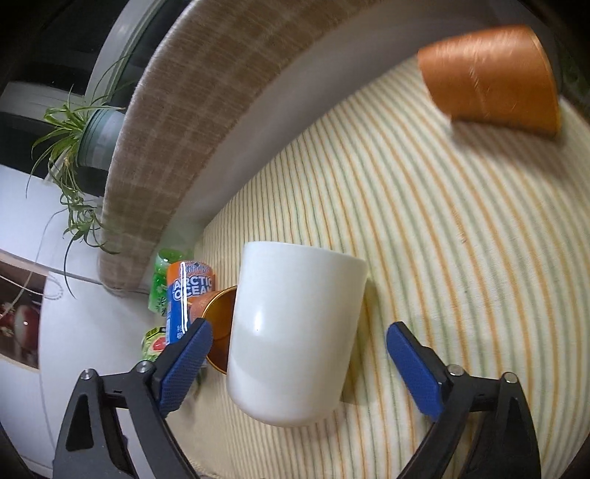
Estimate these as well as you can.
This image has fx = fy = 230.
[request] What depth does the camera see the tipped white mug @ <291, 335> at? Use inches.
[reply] Somewhere near 3.9 inches.
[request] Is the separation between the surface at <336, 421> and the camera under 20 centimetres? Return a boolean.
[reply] True
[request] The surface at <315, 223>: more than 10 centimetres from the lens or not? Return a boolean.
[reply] True
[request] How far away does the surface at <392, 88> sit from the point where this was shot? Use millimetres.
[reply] Roughly 157 millimetres.
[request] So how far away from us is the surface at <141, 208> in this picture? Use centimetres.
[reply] It's about 31.1 centimetres away.
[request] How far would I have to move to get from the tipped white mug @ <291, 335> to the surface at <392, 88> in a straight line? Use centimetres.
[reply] Looks like 22.4 centimetres.
